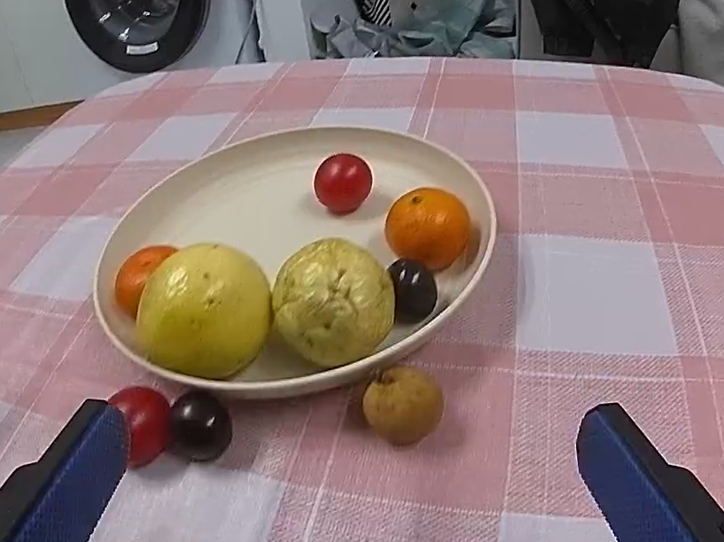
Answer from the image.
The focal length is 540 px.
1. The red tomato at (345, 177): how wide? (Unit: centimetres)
3.2 cm
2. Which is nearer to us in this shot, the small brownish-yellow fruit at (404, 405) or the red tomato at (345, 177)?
The small brownish-yellow fruit
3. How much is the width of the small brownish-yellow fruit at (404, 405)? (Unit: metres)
0.027 m
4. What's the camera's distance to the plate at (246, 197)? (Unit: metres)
0.321 m
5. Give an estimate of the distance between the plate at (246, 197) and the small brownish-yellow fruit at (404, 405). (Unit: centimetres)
18.8 cm
